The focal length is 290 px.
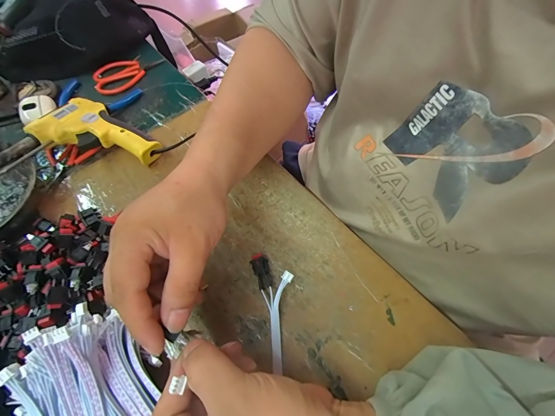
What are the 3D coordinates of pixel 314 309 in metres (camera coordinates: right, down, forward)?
(0.033, 0.092, 0.261)

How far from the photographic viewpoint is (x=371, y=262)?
279 millimetres

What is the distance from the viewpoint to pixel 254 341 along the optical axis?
0.826 ft

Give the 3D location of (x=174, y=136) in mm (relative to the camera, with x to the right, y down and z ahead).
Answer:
(-139, -97, 393)

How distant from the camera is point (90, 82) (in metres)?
0.478

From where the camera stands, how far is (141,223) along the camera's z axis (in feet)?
0.633

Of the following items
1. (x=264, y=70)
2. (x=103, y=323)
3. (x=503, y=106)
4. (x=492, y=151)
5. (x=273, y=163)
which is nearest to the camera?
(x=503, y=106)

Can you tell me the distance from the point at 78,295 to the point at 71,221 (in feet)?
0.293

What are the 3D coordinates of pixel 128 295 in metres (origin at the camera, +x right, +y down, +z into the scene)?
(-0.093, 0.054, 0.180)

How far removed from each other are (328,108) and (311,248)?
20.2 centimetres

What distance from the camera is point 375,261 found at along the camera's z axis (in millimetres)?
279

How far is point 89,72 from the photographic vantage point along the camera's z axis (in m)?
0.490

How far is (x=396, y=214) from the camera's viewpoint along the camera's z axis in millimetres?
269

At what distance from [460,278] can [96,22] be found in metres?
0.631

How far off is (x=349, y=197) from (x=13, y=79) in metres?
0.571

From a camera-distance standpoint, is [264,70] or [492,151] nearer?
[492,151]

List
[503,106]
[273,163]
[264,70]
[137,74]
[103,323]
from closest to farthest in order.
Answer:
1. [503,106]
2. [103,323]
3. [264,70]
4. [273,163]
5. [137,74]

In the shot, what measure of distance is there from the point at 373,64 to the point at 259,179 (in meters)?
0.169

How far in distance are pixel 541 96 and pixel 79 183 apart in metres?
0.444

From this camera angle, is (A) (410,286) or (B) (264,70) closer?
(A) (410,286)

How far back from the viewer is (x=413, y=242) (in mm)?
248

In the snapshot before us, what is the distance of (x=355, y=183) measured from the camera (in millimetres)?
299

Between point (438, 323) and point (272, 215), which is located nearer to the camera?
point (438, 323)
